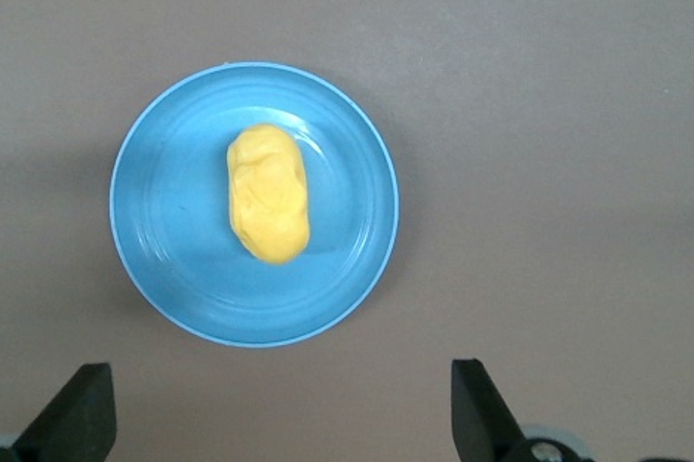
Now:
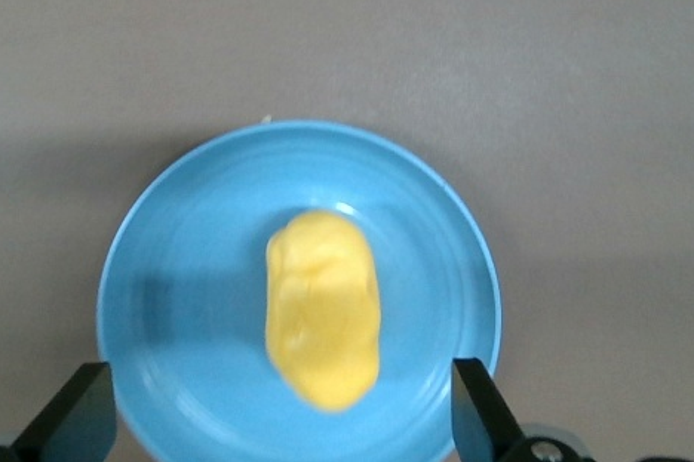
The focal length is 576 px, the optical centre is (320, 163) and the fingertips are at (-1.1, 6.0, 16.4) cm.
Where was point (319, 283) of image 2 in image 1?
[261, 170]
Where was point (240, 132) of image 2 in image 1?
[205, 72]
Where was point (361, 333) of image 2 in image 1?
[293, 205]
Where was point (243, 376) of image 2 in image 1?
[218, 253]
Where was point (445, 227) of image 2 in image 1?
[360, 139]
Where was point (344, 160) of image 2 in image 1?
[283, 90]
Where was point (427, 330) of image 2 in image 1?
[349, 215]
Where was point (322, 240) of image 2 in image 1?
[263, 141]
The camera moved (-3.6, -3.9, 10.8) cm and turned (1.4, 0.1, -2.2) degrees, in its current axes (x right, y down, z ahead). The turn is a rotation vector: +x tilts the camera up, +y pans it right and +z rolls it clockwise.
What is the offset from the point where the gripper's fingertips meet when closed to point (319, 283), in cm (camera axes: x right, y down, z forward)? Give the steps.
Same point in image 1: (261, 170)
Lens distortion: small
Corrected for the turn = (261, 170) rotated by (-1.4, -0.1, 2.2) degrees = (259, 182)
Parallax in y = 182 - 283 = -101 px
Pixels from centre = 182 - 163 = 19 px
Depth = (focal length * move down - pixels from centre * move ahead) / parallax = (576 * (-3.9) - 19 * 10.8) / (-101) = (-2246.4 - 205.2) / (-101) = -2451.6 / (-101) = 24.3 cm
Right of the camera = (x - centre x) * depth / focal length = (319 - 320) * 24.3 / 576 = 0.0 cm
Down from the camera = (y - centre y) * depth / focal length = (283 - 163) * 24.3 / 576 = 5.1 cm
Offset = (right, down, depth) - fingertips = (0.0, 5.1, 24.3) - (-1.1, 6.0, 16.4) = (1.1, -0.9, 7.9) cm
Between the fingers? no
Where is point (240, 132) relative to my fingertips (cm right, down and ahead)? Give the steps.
Same point in image 1: (205, 72)
Lens distortion: small
Corrected for the turn = (205, 72) rotated by (-1.4, -0.1, 2.2) degrees = (208, 82)
Parallax in y = 82 - 132 = -50 px
Pixels from centre = 82 - 163 = -81 px
Depth = (focal length * move down - pixels from centre * move ahead) / parallax = (576 * (-3.9) - (-81) * 10.8) / (-50) = (-2246.4 - (-874.8)) / (-50) = -1371.6 / (-50) = 27.4 cm
Right of the camera = (x - centre x) * depth / focal length = (240 - 320) * 27.4 / 576 = -3.8 cm
Down from the camera = (y - centre y) * depth / focal length = (132 - 163) * 27.4 / 576 = -1.5 cm
Offset = (right, down, depth) - fingertips = (-3.8, -1.5, 27.4) - (-1.1, 6.0, 16.4) = (-2.7, -7.5, 11.0) cm
Between the fingers? no
